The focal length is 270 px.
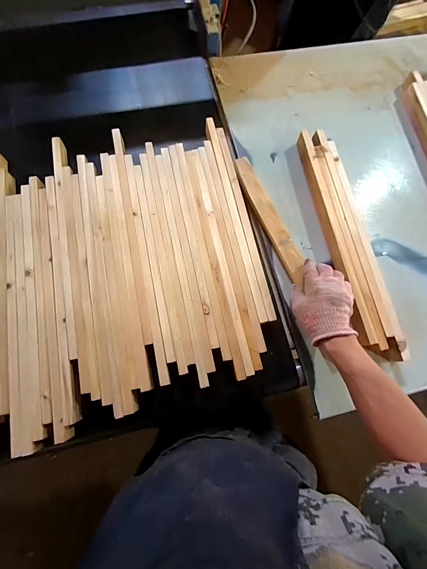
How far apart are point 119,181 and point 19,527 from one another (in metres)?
1.514

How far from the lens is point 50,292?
1.656ft

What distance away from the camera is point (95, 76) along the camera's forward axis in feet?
2.440

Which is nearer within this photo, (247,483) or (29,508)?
(247,483)

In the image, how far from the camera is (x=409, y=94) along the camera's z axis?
674mm

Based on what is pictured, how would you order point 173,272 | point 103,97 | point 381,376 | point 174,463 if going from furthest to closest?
point 103,97, point 173,272, point 381,376, point 174,463

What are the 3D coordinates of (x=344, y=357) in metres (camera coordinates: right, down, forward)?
(0.209, 0.116, 0.424)

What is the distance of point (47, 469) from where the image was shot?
46.22 inches

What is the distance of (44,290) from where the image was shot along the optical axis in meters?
0.505

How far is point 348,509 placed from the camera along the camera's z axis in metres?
0.253

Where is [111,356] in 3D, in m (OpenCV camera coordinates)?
(-0.183, 0.130, 0.479)

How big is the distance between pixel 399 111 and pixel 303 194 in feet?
1.201

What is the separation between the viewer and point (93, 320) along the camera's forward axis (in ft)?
1.624

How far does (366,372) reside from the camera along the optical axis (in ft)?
1.325

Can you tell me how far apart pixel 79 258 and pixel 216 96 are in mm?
544

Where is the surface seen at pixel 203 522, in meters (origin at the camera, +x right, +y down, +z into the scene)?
(-0.009, 0.229, 0.256)

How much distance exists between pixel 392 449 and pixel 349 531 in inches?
6.96

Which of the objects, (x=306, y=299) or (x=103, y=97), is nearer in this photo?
(x=306, y=299)

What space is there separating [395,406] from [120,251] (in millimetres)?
527

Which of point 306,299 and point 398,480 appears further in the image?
point 306,299

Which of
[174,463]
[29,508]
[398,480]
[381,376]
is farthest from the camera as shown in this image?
[29,508]

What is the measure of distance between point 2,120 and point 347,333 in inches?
35.84

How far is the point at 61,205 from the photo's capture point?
55.5cm
